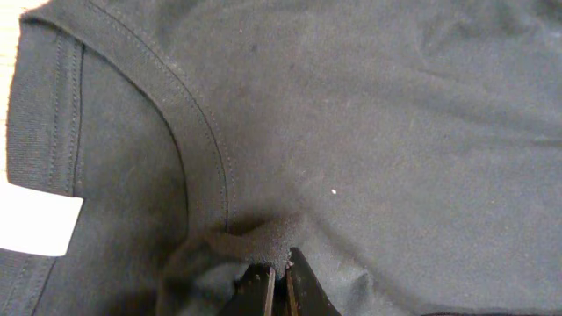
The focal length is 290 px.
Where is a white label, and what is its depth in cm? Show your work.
Position in the image: (39, 213)
Edges: (28, 253), (41, 192)
Apparent size = √((41 − 28)² + (253 − 192)²) = 62 px
True size ≈ 2.9 cm
Distance = focal length × true size / apparent size = 290 × 2.9 / 62 = 13.6 cm
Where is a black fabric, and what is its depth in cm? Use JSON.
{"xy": [332, 127], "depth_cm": 17.7}
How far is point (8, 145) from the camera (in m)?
0.13
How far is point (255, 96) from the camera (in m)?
0.17
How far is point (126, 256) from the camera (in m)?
0.14
